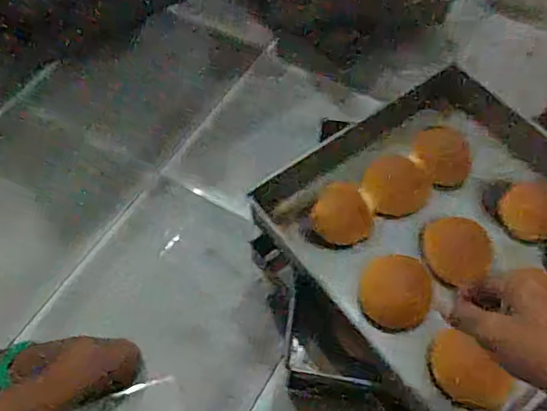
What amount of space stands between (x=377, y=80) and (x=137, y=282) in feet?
2.200

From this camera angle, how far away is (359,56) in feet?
3.856

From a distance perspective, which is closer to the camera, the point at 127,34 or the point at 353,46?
the point at 127,34

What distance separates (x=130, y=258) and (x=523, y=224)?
71.9 centimetres

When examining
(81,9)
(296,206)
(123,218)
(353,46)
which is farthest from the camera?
(353,46)

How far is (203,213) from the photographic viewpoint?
1.121m

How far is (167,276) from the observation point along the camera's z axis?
110.5 cm

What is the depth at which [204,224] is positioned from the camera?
1.128 m

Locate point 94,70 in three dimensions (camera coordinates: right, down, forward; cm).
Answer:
(-34.6, -26.1, 103.7)

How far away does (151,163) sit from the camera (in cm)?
113.4

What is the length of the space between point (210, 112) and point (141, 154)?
0.174 m

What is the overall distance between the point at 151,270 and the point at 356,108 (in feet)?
1.857

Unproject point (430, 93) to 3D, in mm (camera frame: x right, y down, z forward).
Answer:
(247, -176, 846)

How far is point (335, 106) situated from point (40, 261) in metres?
0.694

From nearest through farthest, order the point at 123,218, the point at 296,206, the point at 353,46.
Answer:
the point at 296,206 < the point at 123,218 < the point at 353,46

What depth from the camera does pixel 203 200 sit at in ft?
3.689

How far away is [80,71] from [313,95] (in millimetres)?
488

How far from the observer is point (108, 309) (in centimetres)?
104.4

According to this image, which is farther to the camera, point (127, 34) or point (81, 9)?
point (127, 34)

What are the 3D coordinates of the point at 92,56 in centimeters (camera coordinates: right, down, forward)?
(-34.6, -28.5, 102.5)

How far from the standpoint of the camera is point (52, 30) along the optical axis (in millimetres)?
958

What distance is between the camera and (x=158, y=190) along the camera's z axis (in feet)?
3.639

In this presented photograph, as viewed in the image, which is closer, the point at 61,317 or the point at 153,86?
the point at 61,317
